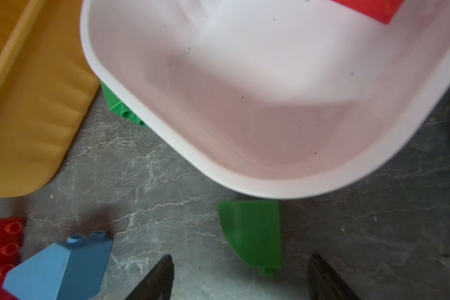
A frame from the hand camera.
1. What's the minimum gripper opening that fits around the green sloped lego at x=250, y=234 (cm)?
2.8 cm wide.
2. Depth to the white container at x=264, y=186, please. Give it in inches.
About 2.5 in from the camera.
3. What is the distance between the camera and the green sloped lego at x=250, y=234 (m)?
Roughly 0.096 m.
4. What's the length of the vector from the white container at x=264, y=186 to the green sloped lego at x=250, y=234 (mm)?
Looks like 41 mm.
